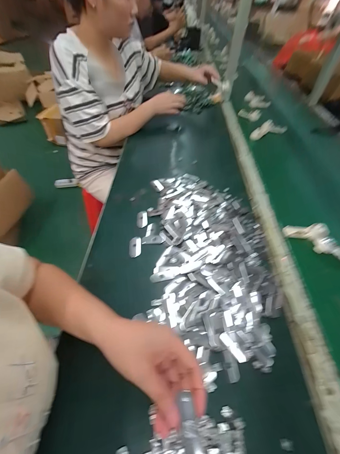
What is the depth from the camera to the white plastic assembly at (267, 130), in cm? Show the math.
Edges: (249, 137), (286, 127)
Actual size across the line of sight ≈ 15.8 cm
Size in the image = √((286 - 249)² + (137 - 127)²) = 38 px
Focal length ≈ 200 px
Depth = focal length · actual size / size in the image = 200 · 15.8 / 38 = 83.2 cm
